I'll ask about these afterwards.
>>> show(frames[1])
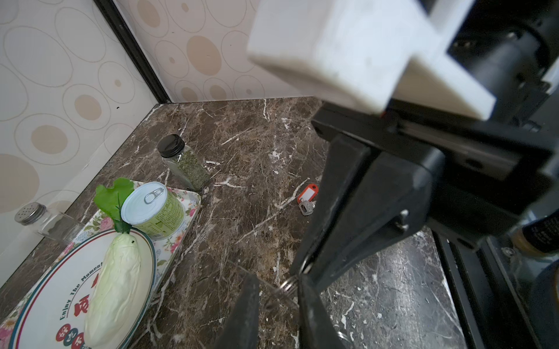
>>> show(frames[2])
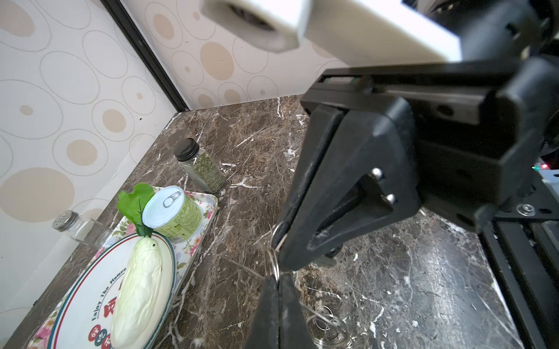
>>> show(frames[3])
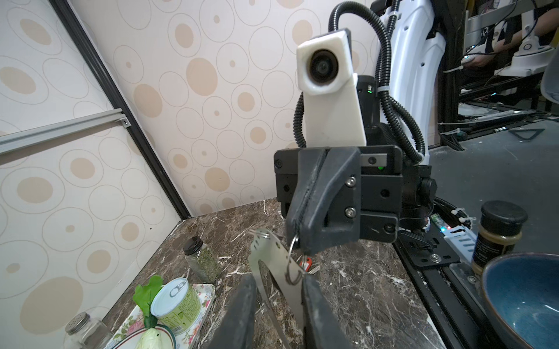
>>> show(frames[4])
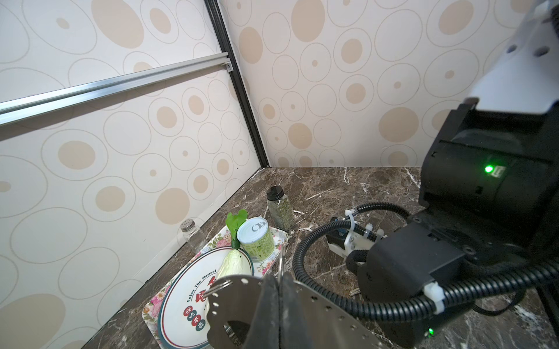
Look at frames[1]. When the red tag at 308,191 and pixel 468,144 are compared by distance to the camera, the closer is pixel 468,144.
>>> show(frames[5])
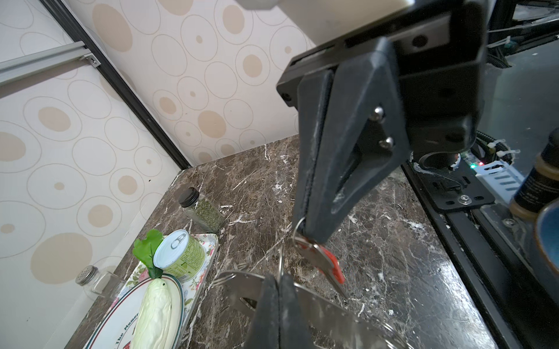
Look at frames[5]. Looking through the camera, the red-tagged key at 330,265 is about 9.9 centimeters away.
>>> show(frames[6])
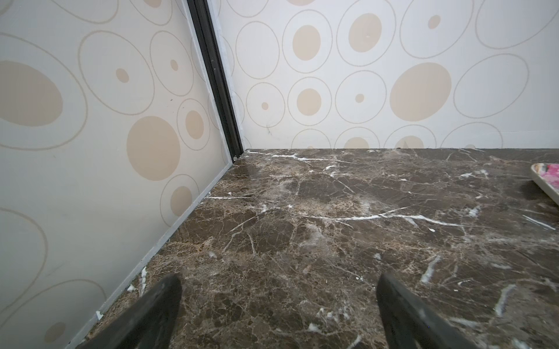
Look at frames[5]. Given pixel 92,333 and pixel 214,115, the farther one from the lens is pixel 214,115.
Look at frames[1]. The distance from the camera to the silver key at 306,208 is 33.6 centimeters.
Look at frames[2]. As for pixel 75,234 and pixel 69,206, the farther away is pixel 69,206.
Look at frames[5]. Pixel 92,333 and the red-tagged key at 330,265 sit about 55.6 centimeters from each other.
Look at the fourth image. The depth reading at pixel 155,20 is 54.3 centimeters.
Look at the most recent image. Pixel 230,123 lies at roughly 51.1 centimeters from the camera.
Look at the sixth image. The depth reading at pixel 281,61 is 43.4 centimeters.
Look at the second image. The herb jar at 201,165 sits 35.6 centimeters from the camera.
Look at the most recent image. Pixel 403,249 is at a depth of 22.9 centimeters.
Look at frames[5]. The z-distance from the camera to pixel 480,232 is 26.7 centimeters.
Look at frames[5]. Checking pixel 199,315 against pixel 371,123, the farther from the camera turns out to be pixel 199,315.
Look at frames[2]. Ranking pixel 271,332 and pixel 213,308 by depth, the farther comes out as pixel 213,308.
